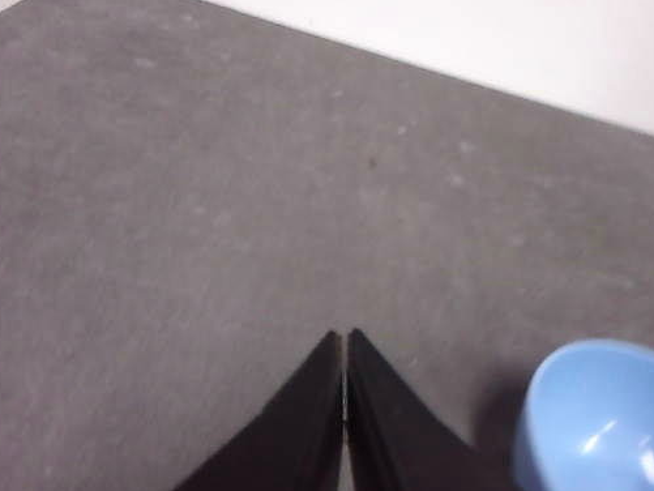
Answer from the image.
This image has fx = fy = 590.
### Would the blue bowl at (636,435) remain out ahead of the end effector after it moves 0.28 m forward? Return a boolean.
false

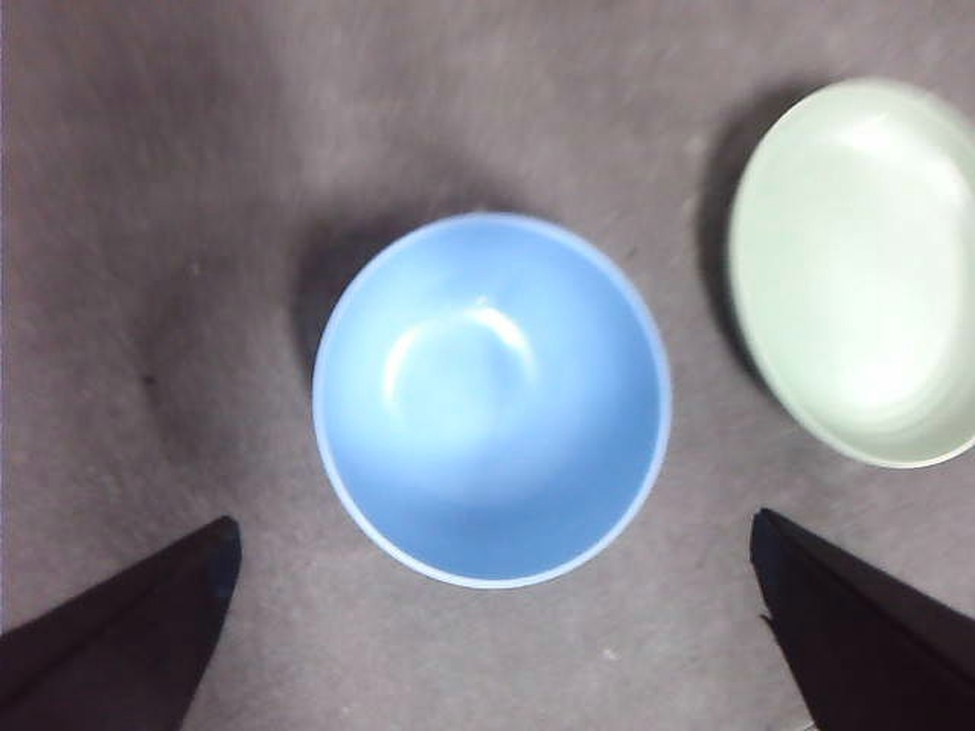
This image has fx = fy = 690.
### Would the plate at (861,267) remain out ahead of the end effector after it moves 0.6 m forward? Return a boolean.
false

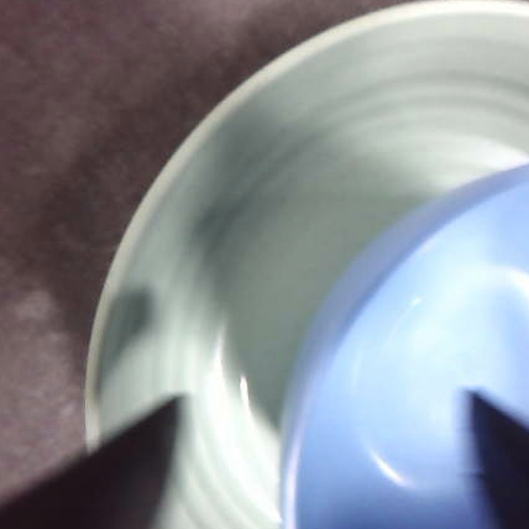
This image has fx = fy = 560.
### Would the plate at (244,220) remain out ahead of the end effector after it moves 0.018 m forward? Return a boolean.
true

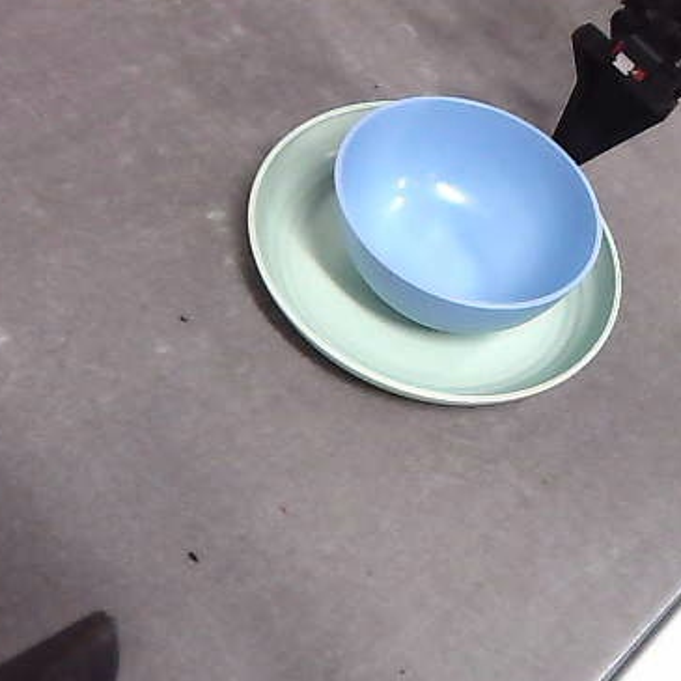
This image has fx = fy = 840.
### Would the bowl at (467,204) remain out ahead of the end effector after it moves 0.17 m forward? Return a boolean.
true

